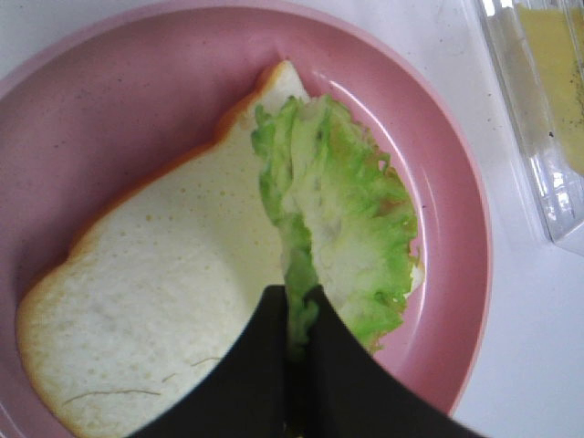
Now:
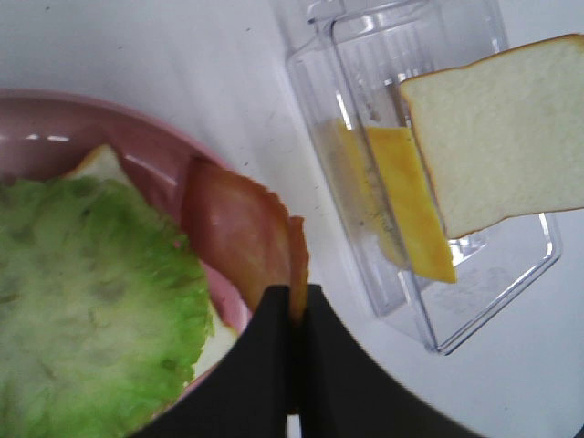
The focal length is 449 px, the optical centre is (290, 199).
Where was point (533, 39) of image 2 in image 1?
out of view
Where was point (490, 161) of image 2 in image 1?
out of view
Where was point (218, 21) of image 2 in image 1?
out of view
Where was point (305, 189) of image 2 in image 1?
[477, 98]
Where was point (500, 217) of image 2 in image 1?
out of view
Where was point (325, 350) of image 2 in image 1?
on the gripper
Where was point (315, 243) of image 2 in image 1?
[488, 161]
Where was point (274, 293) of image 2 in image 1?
on the gripper
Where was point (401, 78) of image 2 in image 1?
out of view
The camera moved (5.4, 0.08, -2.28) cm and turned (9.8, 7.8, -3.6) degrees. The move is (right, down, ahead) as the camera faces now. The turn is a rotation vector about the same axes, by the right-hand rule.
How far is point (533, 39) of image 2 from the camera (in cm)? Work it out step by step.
Match in image 1: out of view, so can't triangulate
Depth by eye ≈ 37.8 cm
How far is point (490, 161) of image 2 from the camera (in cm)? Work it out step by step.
Match in image 1: out of view, so can't triangulate
Depth by eye ≈ 27.8 cm
